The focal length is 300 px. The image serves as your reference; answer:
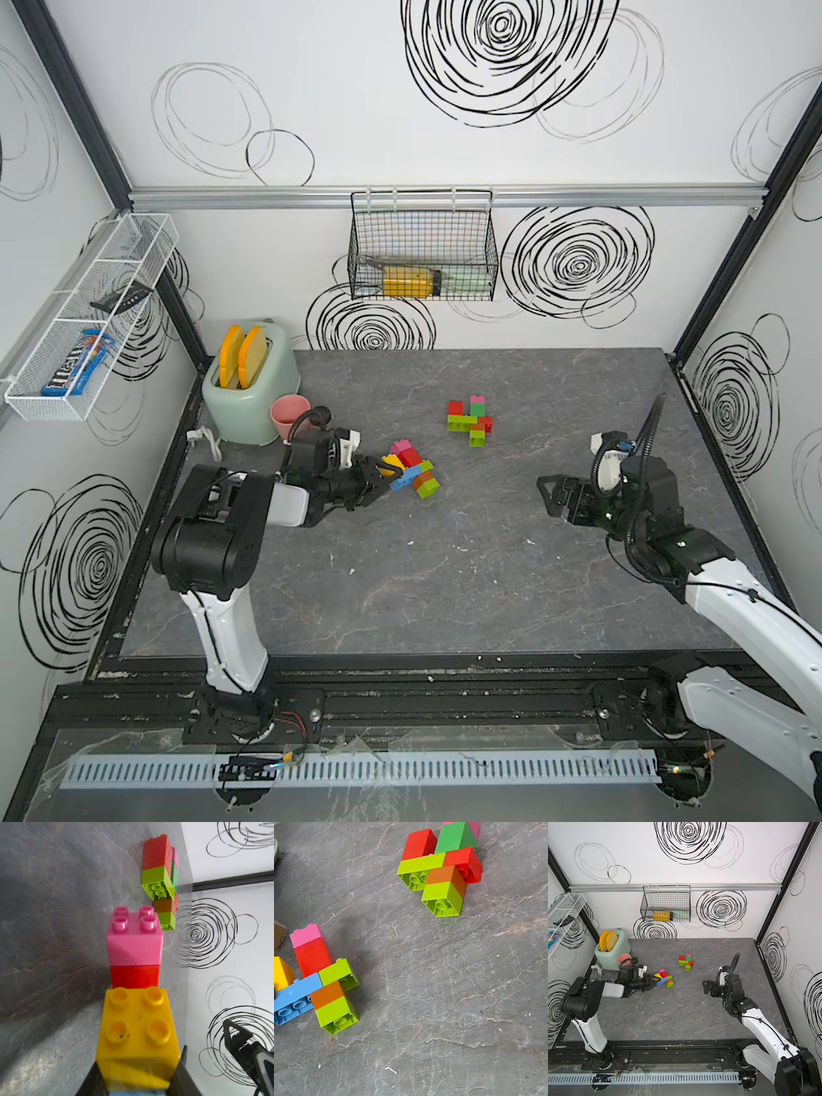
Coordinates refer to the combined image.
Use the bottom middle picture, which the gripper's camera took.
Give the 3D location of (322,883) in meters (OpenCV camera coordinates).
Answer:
(-0.136, -0.113, 0.515)

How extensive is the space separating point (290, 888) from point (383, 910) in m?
0.251

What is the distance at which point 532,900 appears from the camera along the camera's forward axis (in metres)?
0.276

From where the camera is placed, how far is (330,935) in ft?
1.467

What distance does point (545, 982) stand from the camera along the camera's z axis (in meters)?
0.238

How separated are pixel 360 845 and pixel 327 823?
13.9 cm

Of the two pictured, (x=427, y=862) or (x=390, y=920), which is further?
(x=390, y=920)

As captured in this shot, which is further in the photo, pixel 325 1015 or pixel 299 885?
pixel 299 885

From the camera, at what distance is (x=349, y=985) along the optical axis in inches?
14.46

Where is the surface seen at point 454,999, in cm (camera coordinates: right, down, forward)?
(4.4, 3.7, 28.5)

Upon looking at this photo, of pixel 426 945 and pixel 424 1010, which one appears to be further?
pixel 426 945

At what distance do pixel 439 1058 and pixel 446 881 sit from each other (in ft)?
0.534

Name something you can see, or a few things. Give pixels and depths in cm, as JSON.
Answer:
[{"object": "blue brick", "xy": [292, 999], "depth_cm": 34.0}]

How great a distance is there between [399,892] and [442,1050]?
20.5 centimetres

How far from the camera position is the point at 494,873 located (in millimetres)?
317

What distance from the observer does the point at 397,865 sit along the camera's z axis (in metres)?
0.422

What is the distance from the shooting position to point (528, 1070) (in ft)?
0.723

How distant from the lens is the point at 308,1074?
36.1 cm
